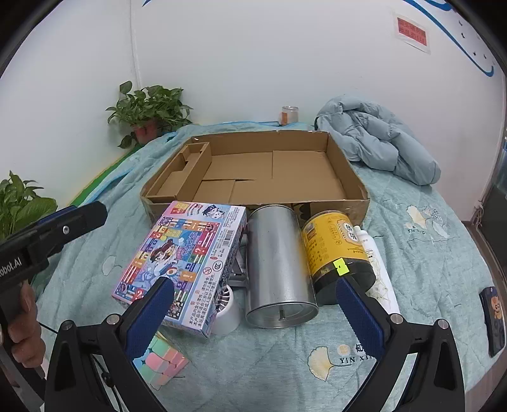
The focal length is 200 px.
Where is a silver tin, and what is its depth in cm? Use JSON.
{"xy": [275, 263], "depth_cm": 21.8}
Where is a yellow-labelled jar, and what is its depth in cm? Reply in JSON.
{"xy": [332, 250], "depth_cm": 21.9}
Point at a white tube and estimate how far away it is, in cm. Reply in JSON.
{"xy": [376, 263], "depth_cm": 23.6}
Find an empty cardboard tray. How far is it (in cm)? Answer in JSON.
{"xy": [348, 170], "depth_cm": 37.5}
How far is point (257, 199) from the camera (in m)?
0.412
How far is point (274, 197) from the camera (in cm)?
41.3
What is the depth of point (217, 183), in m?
0.474
